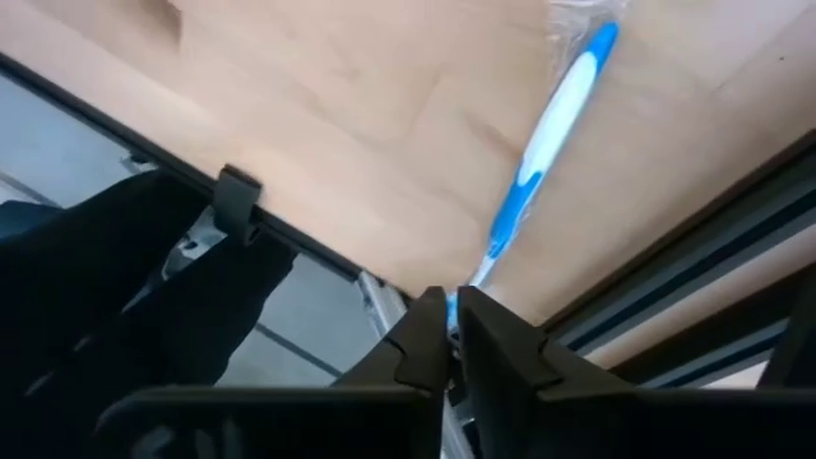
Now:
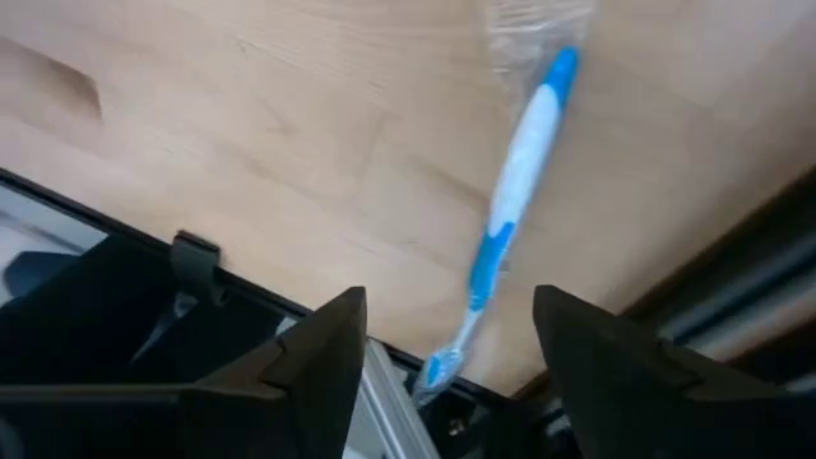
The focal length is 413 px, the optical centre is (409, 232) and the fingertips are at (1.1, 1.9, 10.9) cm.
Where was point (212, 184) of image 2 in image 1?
[270, 120]
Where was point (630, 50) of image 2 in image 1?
[662, 29]
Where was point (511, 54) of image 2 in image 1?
[564, 24]
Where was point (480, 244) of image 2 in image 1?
[507, 193]
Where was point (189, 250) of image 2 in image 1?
[232, 185]
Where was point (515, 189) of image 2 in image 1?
[547, 144]
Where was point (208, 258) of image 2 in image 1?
[249, 194]
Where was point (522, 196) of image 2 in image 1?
[551, 151]
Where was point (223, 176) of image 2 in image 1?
[283, 113]
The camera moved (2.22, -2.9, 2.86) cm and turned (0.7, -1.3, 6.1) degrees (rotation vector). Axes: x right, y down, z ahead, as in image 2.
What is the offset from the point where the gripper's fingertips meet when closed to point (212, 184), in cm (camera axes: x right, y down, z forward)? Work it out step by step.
In image 1: (270, 120)
Lens distortion: small
Corrected for the turn = (270, 120) rotated by (-0.7, 1.3, -6.1) degrees = (270, 141)
Disparity in x = 270 - 212 = 58 px
Pixels from centre = 270 - 409 = -139 px
Depth = (focal length × move right - pixels from centre × move ahead) / disparity = (413 × 2.22 - (-139) × 2.86) / 58 = (916.86 - (-397.54)) / 58 = 1314.4 / 58 = 22.7 cm
Right of the camera = (x - centre x) × depth / focal length = (212 - 409) × 22.7 / 413 = -10.8 cm
Down from the camera = (y - centre y) × depth / focal length = (184 - 232) × 22.7 / 413 = -2.6 cm
Offset = (right, down, depth) - fingertips = (-10.8, -2.6, 22.7) - (1.1, 1.9, 10.9) = (-11.9, -4.5, 11.8) cm
Between the fingers? no
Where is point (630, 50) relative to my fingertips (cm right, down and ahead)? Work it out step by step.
In image 1: (662, 29)
Lens distortion: small
Corrected for the turn = (662, 29) rotated by (-0.7, 1.3, -6.1) degrees = (650, 6)
Disparity in y = 6 - 50 = -44 px
Pixels from centre = 6 - 232 = -226 px
Depth = (focal length × move down - pixels from centre × move ahead) / disparity = (413 × (-2.9) - (-226) × 2.86) / (-44) = (-1197.7 - (-646.36)) / (-44) = -551.34 / (-44) = 12.5 cm
Right of the camera = (x - centre x) × depth / focal length = (630 - 409) × 12.5 / 413 = 6.7 cm
Down from the camera = (y - centre y) × depth / focal length = (50 - 232) × 12.5 / 413 = -5.5 cm
Offset = (right, down, depth) - fingertips = (6.7, -5.5, 12.5) - (1.1, 1.9, 10.9) = (5.6, -7.4, 1.6) cm
Between the fingers? no
